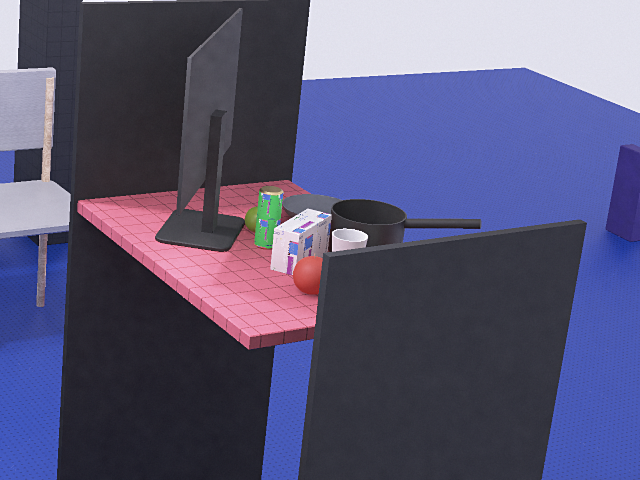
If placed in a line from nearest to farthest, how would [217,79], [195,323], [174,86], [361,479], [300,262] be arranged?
[361,479] → [300,262] → [217,79] → [174,86] → [195,323]

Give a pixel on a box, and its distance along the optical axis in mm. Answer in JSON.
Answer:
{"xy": [300, 239], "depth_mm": 3141}

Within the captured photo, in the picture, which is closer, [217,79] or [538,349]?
[538,349]

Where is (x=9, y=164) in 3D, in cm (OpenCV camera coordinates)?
(-137.9, -33.5, 660.7)

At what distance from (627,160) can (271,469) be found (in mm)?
2809

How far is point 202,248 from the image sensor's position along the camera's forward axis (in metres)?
3.25

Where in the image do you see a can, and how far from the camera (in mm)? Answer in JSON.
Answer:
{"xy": [268, 216], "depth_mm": 3262}

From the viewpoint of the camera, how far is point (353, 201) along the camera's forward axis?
133.28 inches

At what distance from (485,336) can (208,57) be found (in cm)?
83.8

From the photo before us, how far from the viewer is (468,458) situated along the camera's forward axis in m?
2.94

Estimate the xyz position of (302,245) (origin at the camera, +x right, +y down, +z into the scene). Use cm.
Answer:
(-3.7, 1.2, 315.9)

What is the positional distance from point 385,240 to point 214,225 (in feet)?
1.28

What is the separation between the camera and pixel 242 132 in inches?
143.71

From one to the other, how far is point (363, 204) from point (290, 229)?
0.974 ft

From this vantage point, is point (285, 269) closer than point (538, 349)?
No

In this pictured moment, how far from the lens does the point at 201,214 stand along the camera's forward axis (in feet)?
11.27

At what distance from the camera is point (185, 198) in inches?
121.93

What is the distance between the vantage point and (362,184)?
6866 mm

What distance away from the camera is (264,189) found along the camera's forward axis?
10.699 feet
